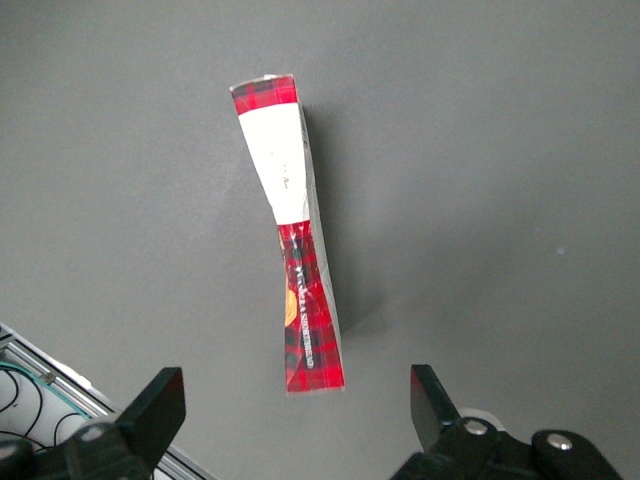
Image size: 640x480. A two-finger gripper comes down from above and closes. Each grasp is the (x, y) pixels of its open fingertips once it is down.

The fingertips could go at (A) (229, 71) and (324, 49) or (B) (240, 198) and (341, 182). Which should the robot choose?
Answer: B

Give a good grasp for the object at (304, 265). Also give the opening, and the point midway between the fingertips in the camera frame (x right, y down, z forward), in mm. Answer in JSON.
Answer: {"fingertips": [[269, 244], [331, 234]], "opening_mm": 43, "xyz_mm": [-15, -4, 266]}

